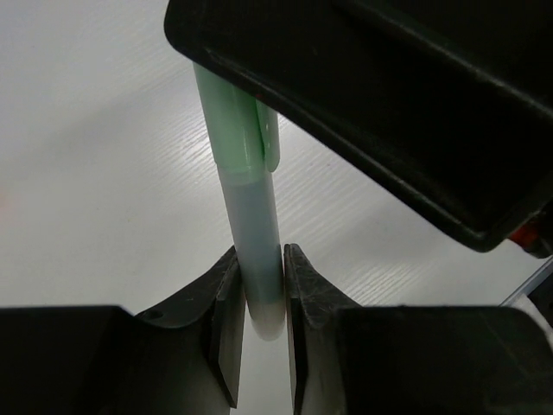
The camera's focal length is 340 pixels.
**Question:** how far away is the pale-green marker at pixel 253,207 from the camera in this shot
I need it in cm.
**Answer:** Around 10.3 cm

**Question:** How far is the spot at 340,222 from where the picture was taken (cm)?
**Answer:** Around 29.1 cm

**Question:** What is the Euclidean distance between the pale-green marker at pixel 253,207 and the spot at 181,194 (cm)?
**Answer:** Around 19.0 cm

